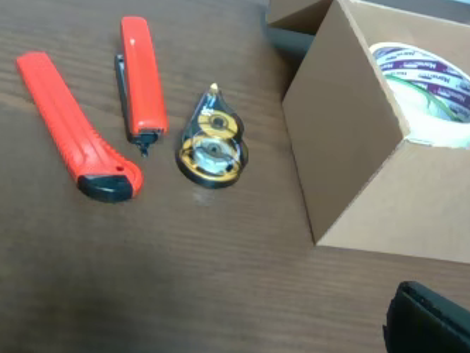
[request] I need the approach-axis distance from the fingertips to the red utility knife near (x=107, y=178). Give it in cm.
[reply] 15.8 centimeters.
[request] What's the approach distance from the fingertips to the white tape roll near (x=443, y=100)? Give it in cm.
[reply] 22.6 centimeters.
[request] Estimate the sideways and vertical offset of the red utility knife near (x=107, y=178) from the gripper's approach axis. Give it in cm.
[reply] 3.7 centimeters left and 6.2 centimeters down.
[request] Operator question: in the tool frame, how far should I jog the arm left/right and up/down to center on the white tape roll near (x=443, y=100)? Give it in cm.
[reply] 18.7 centimeters right and 3.9 centimeters down.
